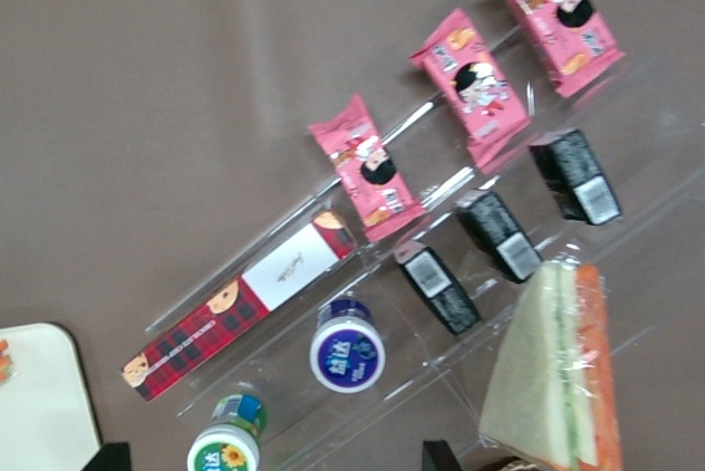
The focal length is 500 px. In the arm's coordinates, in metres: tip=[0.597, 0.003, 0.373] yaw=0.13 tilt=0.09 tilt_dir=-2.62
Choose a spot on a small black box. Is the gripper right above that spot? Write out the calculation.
Small black box: at (570, 169)
Spot straight below the gripper: (335, 268)
Offset right in the image ≈ 0.177 m
Offset up in the image ≈ 0.090 m
Image right, in the arm's axes = (cos(yaw), sin(yaw)) = (cos(0.13), sin(0.13)) = (0.992, 0.130)
Image up, in the arm's axes = (-sin(yaw), cos(yaw)) = (-0.130, 0.992)
Move = offset right × image right + offset up × image up = 0.177 × (0.992, 0.130) + 0.090 × (-0.130, 0.992) = (0.164, 0.112) m
Target = tip + move = (0.597, 0.003) + (0.164, 0.112) = (0.761, 0.115) m
Length of the move = √(0.164² + 0.112²) = 0.199 m
Lined up (within 0.02 m)? 0.199 ≥ 0.02, so no
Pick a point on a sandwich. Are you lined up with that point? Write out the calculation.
Sandwich: at (550, 397)
Spot straight below the gripper: (335, 268)
Offset right in the image ≈ 0.140 m
Offset up in the image ≈ -0.050 m
Image right, in the arm's axes = (cos(yaw), sin(yaw)) = (cos(0.13), sin(0.13)) = (0.992, 0.130)
Image up, in the arm's axes = (-sin(yaw), cos(yaw)) = (-0.130, 0.992)
Move = offset right × image right + offset up × image up = 0.140 × (0.992, 0.130) + (-0.050) × (-0.130, 0.992) = (0.145, -0.031) m
Target = tip + move = (0.597, 0.003) + (0.145, -0.031) = (0.742, -0.028) m
Length of the move = √(0.145² + (-0.031)²) = 0.148 m
Lined up (within 0.02 m)? 0.148 ≥ 0.02, so no
